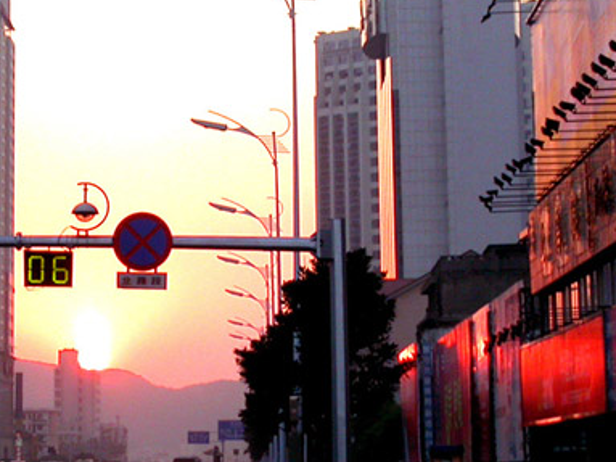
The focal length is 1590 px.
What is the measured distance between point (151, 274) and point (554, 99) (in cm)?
2824

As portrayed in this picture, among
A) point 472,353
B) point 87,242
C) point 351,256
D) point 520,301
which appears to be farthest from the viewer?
point 472,353

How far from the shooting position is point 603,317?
43.3 m

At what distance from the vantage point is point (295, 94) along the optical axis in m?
43.3

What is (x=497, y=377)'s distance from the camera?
6256cm

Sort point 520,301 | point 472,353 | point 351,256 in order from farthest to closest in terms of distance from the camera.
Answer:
1. point 472,353
2. point 520,301
3. point 351,256

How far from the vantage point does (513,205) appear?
196 ft

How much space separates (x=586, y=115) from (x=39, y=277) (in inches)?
995

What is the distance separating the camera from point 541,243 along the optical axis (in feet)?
178

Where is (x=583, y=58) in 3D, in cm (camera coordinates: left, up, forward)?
(-801, 502, 4685)

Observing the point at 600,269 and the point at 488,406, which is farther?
the point at 488,406

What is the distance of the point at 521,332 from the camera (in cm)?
5774

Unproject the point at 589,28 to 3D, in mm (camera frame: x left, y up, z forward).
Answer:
(-8065, 5817, 46144)

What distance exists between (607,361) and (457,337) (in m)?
31.0

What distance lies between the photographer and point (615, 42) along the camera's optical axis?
38.8 metres

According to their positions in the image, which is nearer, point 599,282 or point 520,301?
point 599,282

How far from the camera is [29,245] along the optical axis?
24.5m

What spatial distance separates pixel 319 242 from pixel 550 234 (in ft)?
92.4

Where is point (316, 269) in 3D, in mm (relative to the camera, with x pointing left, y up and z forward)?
(-231, -1126, 46328)

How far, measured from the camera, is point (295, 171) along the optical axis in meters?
44.6

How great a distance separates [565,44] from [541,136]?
18.9ft

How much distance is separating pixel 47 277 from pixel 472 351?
153ft
